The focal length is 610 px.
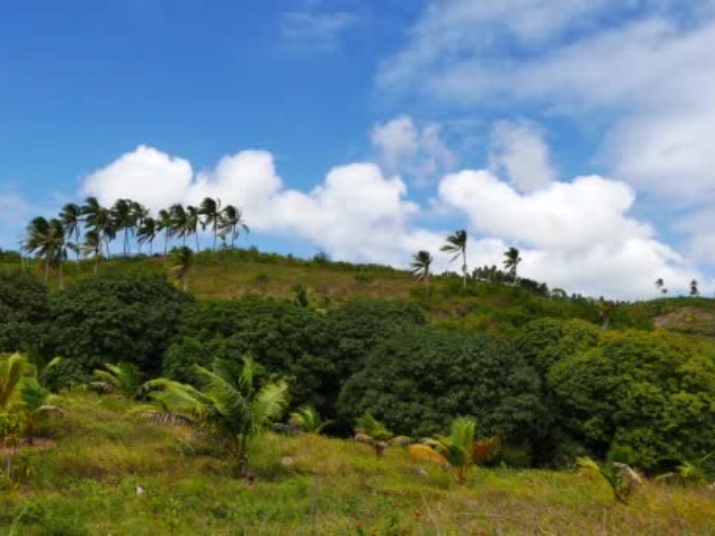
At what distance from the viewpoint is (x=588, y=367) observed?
19.8m

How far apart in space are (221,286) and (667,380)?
130 ft

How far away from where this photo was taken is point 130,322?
22.4 meters

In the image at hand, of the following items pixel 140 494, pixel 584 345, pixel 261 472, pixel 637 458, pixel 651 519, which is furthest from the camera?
pixel 584 345

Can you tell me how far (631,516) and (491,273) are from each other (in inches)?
2448

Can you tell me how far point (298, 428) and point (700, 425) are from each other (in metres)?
12.2

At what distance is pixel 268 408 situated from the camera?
13184 mm

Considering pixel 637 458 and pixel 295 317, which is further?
pixel 295 317

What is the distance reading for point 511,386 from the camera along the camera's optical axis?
1921cm

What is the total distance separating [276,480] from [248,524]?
12.9 feet

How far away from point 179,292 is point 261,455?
1292cm

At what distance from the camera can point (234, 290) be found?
50682 millimetres

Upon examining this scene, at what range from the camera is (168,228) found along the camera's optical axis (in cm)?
6023

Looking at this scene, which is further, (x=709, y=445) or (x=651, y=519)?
(x=709, y=445)

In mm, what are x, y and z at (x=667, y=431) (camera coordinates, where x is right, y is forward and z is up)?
(9183, 18148, -4862)

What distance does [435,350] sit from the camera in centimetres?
1987

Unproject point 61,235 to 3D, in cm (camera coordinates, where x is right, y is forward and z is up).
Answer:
(-2212, 4590, 240)

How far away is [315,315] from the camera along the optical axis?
23410 mm

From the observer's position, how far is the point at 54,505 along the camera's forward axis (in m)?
9.86

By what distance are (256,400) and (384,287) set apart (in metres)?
41.9

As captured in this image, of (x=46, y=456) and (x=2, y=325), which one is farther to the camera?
(x=2, y=325)

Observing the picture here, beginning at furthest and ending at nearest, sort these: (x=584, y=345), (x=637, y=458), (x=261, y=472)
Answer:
(x=584, y=345) → (x=637, y=458) → (x=261, y=472)

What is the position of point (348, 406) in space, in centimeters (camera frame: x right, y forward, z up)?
(-29, 2088, -473)
